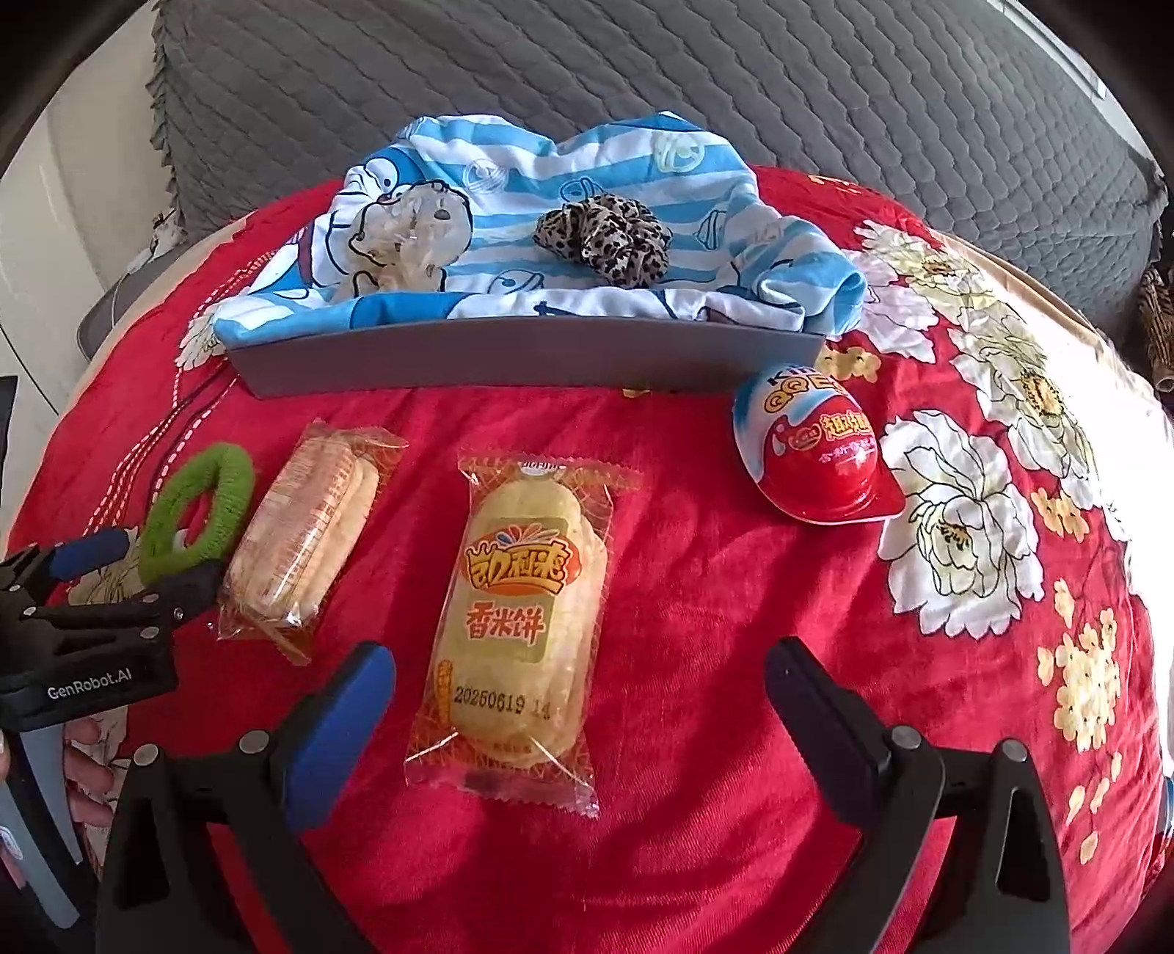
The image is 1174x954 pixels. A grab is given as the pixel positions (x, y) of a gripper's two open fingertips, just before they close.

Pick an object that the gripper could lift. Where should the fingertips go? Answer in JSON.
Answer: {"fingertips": [[418, 611], [640, 640]]}

